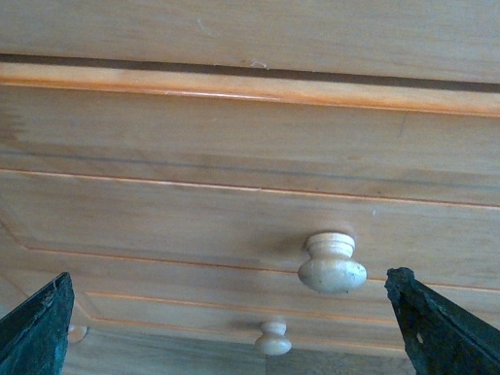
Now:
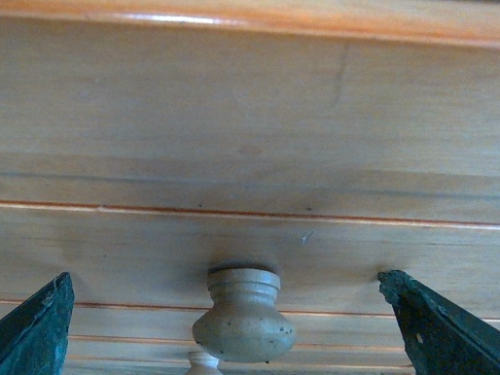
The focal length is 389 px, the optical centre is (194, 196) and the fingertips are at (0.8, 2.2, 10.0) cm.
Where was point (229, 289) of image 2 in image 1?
[323, 245]
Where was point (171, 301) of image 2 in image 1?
[271, 263]
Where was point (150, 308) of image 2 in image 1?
[253, 270]
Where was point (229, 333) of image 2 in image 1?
[325, 269]
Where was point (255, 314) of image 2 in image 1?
[342, 258]
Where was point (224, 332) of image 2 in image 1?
[322, 268]
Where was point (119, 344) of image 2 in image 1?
[210, 310]
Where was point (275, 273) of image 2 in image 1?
[352, 237]
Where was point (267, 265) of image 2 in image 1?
[347, 231]
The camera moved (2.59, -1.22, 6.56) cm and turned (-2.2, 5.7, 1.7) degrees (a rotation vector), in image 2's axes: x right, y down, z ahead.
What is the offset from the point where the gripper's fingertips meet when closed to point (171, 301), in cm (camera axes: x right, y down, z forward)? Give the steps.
Same point in image 1: (271, 263)
Lens distortion: small
Without the rotation = (271, 263) rotated by (2.2, -5.7, -1.7) degrees = (233, 245)
Parallax in x = 233 - 171 = 62 px
Pixels from centre = 233 - 194 = 39 px
Depth = (focal length · move right - pixels from centre · move ahead) / parallax = (389 · 2.59 - 39 · 6.56) / 62 = (1007.51 - 255.84) / 62 = 751.67 / 62 = 12.1 cm
Right of the camera = (x - centre x) · depth / focal length = (171 - 194) · 12.1 / 389 = -0.7 cm
Down from the camera = (y - centre y) · depth / focal length = (301 - 196) · 12.1 / 389 = 3.3 cm
Offset = (right, down, depth) - fingertips = (-0.7, 3.3, 12.1) - (0.8, 2.2, 10.0) = (-1.5, 1.1, 2.1) cm
Between the fingers? no
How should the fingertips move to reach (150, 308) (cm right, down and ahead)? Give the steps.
Same point in image 1: (253, 270)
Lens distortion: small
Without the rotation = (253, 270) rotated by (2.2, -5.7, -1.7) degrees = (216, 253)
Parallax in x = 216 - 150 = 66 px
Pixels from centre = 216 - 194 = 22 px
Depth = (focal length · move right - pixels from centre · move ahead) / parallax = (389 · 2.59 - 22 · 6.56) / 66 = (1007.51 - 144.32) / 66 = 863.19 / 66 = 13.1 cm
Right of the camera = (x - centre x) · depth / focal length = (150 - 194) · 13.1 / 389 = -1.5 cm
Down from the camera = (y - centre y) · depth / focal length = (308 - 196) · 13.1 / 389 = 3.8 cm
Offset = (right, down, depth) - fingertips = (-1.5, 3.8, 13.1) - (0.8, 2.2, 10.0) = (-2.3, 1.6, 3.1) cm
Between the fingers? no
